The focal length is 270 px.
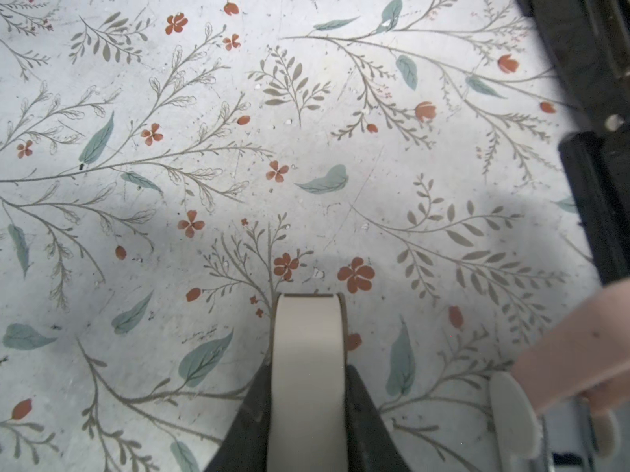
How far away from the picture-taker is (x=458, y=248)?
0.131 metres

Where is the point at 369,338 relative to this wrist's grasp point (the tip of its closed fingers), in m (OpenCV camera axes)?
(0.029, -0.003, 0.031)

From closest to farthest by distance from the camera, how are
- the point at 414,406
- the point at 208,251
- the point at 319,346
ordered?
the point at 319,346
the point at 414,406
the point at 208,251

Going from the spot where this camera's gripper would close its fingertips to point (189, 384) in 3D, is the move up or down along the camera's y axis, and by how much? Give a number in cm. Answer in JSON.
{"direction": "down", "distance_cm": 1.9}

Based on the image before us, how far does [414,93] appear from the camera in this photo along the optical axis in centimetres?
15.0

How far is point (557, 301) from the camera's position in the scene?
4.85 inches

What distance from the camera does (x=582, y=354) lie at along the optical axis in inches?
2.90

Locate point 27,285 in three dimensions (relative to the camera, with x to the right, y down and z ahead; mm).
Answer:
(-162, 26, 146)

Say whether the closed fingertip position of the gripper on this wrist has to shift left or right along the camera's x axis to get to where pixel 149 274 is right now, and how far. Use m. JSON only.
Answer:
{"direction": "left", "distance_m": 0.086}

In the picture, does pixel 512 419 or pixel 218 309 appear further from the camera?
pixel 218 309

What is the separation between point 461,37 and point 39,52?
0.285 meters

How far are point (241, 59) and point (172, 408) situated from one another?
18.8 cm

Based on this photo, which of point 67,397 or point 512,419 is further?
point 67,397

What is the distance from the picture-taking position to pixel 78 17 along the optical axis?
7.29 inches

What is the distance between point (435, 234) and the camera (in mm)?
133

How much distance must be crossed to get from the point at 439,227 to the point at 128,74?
0.698 feet

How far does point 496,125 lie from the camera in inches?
5.60

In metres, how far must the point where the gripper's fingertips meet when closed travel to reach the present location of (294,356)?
0.017

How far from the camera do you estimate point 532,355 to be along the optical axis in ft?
0.301

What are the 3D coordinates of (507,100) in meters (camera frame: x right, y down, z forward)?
(0.104, -0.069, 0.145)

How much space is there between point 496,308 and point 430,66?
12.8 cm

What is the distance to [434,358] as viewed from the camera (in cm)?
12.2

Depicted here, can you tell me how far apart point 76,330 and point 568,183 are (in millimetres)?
261

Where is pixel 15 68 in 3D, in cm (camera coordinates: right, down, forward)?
(-21.4, -11.2, 18.1)

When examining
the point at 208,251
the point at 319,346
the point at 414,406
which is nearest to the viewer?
the point at 319,346

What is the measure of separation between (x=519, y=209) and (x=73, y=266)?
0.238m

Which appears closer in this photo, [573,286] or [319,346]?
[319,346]
